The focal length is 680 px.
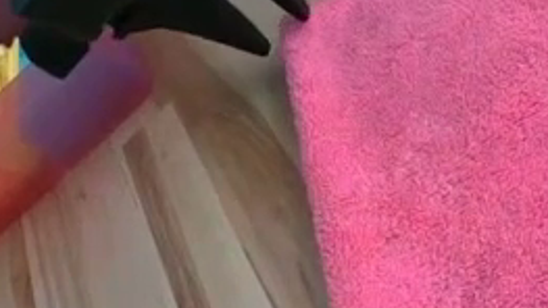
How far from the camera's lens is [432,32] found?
0.33m

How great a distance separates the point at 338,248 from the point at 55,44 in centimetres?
15.4

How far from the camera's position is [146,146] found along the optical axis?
1.452 feet

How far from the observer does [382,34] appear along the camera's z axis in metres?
0.35

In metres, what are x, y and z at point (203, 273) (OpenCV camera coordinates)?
(-0.034, 0.060, 0.344)

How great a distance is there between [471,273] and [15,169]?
33.2 cm

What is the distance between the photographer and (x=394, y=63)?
1.087 ft

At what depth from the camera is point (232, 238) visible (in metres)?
0.34

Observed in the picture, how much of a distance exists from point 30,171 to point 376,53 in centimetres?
25.4

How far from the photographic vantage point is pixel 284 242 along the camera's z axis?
0.32 meters

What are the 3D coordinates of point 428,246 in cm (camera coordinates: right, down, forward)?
(6.1, 3.6, 26.0)

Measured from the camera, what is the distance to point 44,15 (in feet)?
0.99

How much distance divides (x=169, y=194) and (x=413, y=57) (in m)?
0.16

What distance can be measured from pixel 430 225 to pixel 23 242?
0.30 m

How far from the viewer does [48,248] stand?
0.45 m

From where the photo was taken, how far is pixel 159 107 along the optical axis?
458mm

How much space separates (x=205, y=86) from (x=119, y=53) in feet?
0.20

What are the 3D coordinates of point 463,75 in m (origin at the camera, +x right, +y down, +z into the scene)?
(0.085, -0.035, 0.298)
